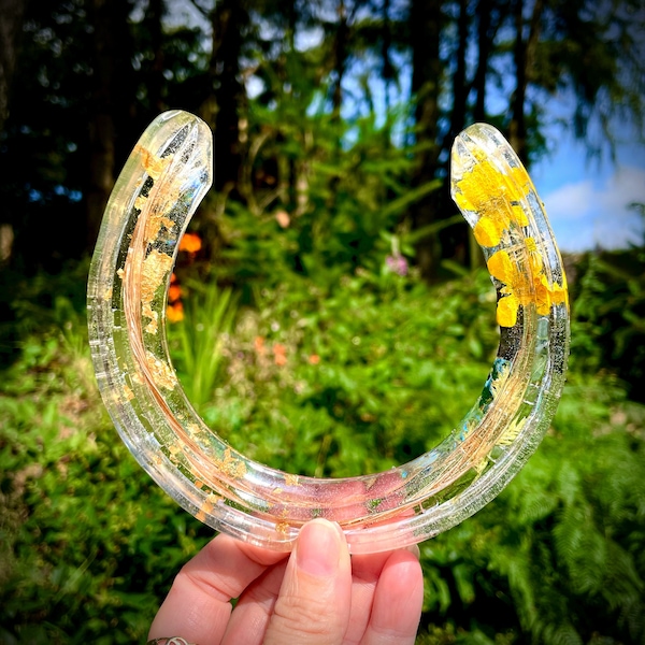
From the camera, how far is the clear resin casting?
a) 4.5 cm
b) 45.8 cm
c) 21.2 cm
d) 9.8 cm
c)
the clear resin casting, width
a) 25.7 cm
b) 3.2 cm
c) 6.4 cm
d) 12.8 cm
d)
